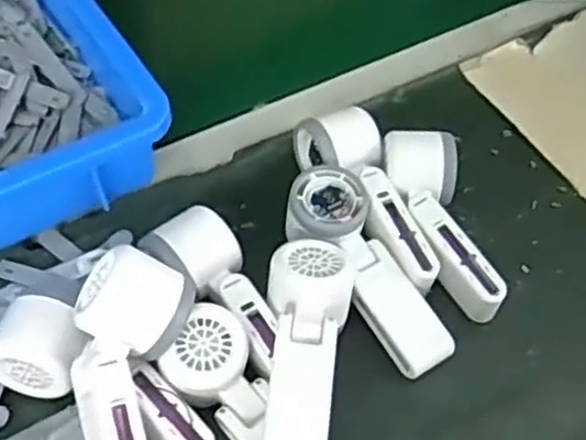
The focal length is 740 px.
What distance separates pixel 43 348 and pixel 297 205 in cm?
19.7

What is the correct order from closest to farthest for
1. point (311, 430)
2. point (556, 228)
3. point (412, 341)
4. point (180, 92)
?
point (311, 430), point (412, 341), point (556, 228), point (180, 92)

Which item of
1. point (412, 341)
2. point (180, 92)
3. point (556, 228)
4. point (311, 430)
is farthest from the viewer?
point (180, 92)

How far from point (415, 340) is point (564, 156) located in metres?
0.248

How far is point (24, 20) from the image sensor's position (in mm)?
653

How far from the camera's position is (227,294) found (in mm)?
513

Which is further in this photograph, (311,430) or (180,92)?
(180,92)

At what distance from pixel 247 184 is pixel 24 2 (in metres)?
0.245

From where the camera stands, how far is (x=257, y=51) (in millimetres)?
872

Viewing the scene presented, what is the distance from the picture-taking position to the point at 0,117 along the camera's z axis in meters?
0.585

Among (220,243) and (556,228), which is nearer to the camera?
(220,243)

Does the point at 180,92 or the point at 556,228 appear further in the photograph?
the point at 180,92

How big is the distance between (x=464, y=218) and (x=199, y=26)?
1.352ft

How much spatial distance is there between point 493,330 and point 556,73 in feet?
0.963

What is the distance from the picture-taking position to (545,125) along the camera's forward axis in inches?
26.23

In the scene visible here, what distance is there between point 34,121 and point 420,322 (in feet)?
1.080

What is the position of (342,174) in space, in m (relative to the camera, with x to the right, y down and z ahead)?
(0.039, -0.033, 0.565)

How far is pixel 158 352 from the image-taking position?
18.32 inches

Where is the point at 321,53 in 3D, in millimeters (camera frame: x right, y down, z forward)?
(35, -188, 872)

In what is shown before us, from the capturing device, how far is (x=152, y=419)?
459 mm

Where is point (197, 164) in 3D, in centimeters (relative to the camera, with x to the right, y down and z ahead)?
(-8.0, -4.5, 65.4)

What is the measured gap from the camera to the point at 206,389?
0.475m

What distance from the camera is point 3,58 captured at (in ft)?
2.091
